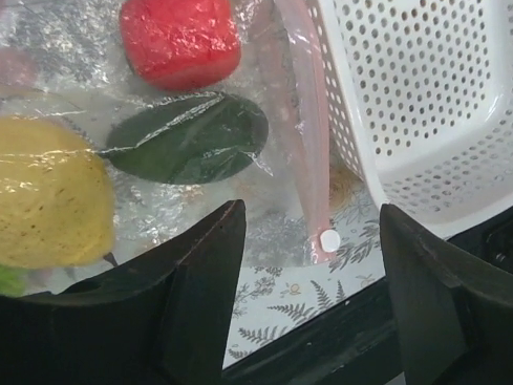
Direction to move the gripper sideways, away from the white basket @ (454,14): left.
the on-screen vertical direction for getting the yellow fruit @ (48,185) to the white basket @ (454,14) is up
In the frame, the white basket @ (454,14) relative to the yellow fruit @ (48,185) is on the right.
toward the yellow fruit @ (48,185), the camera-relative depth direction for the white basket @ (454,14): closer
